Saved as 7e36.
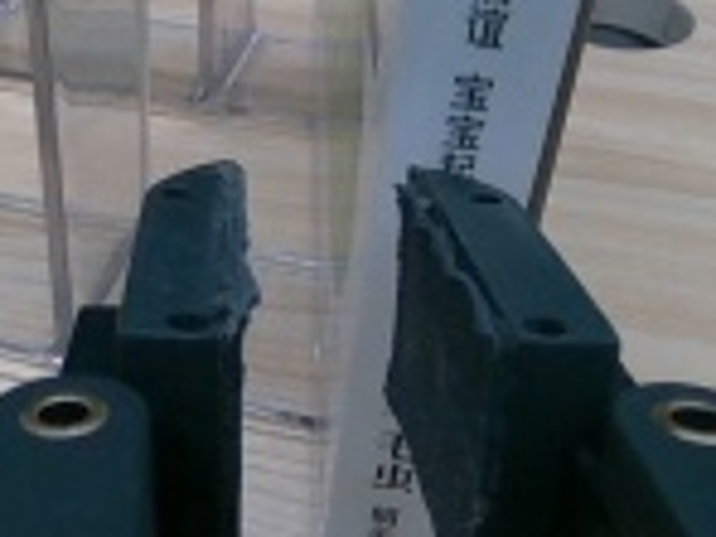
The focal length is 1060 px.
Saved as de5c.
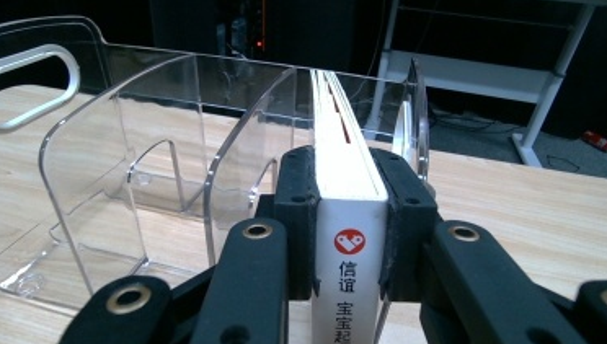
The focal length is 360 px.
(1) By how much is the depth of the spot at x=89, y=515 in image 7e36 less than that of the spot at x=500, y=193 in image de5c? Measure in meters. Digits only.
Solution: 0.282
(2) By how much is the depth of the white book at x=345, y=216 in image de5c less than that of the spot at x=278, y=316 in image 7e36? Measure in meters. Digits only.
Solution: 0.147
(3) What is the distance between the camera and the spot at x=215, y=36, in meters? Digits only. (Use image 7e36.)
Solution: 0.274
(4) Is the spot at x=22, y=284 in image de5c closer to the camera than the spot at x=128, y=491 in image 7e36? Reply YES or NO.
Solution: NO
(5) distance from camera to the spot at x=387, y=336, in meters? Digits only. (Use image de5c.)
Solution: 0.218
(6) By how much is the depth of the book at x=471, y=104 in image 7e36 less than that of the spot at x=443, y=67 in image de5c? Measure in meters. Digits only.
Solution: 1.430
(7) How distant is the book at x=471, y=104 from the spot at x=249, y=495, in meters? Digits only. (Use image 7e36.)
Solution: 0.112
